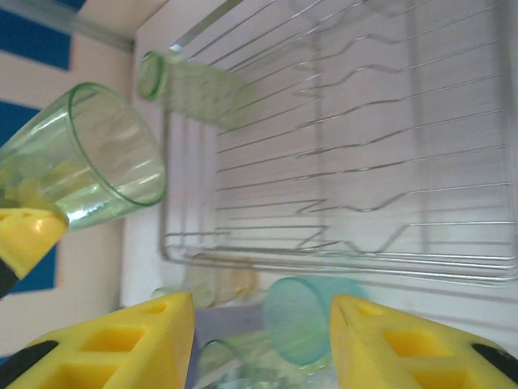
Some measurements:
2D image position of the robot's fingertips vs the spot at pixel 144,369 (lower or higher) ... Higher
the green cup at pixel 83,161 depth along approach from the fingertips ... 10cm
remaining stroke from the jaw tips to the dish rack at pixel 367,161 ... 27cm
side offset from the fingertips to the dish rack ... 12cm to the right
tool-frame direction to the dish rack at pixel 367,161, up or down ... Down
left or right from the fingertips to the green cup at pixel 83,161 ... Left
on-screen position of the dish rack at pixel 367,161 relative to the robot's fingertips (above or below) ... Above
